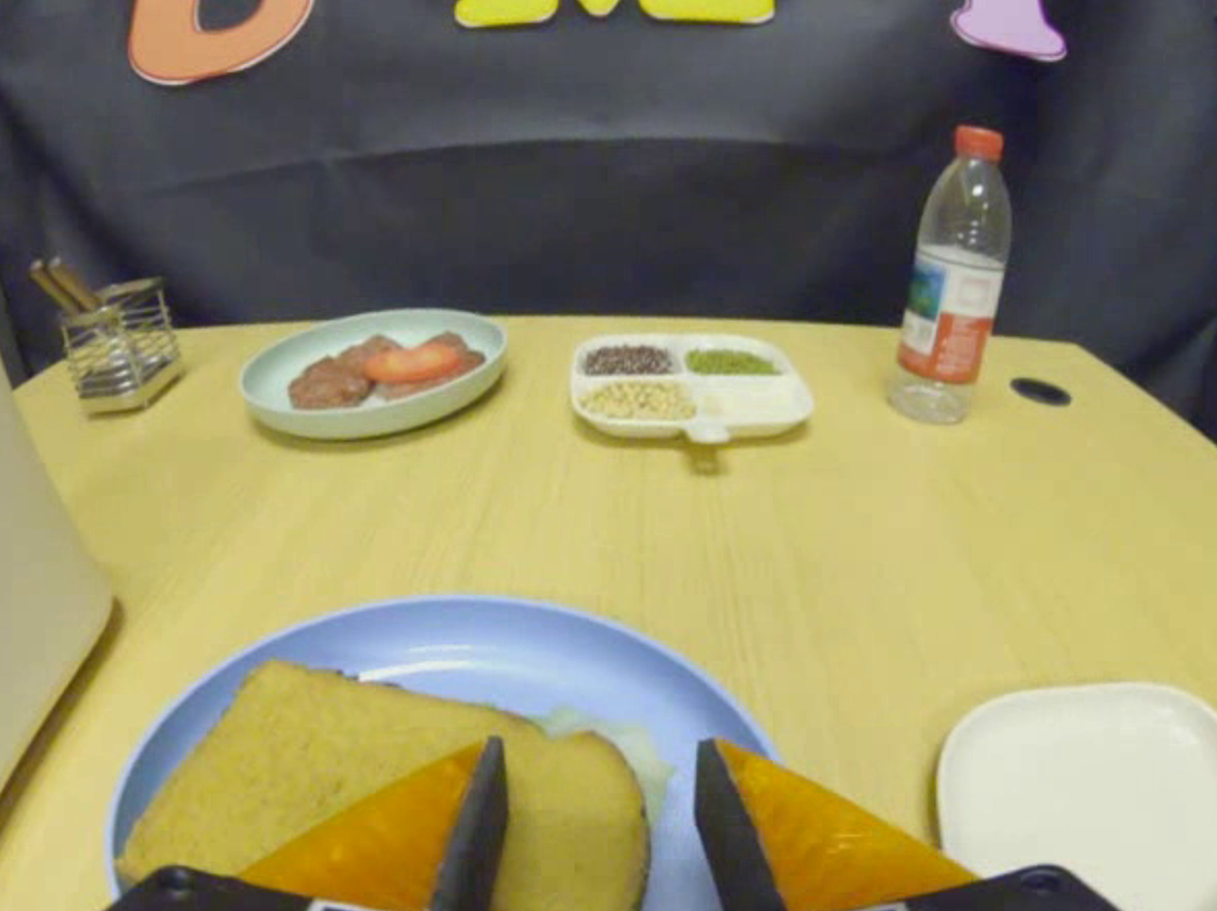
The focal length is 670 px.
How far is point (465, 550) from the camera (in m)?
0.307
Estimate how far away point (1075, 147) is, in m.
0.604
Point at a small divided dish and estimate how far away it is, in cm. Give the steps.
Location: (713, 407)
Edge pixels: (571, 388), (808, 388)
Size in pixels = 808 - 571 = 237 px
True size ≈ 16.3 cm
Depth = focal length · true size / size in pixels = 670 · 16.3 / 237 = 46.1 cm
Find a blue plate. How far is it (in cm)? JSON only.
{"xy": [519, 655], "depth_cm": 22.6}
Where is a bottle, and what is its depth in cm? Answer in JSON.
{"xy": [961, 257], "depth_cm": 37.0}
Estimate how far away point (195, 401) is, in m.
0.457
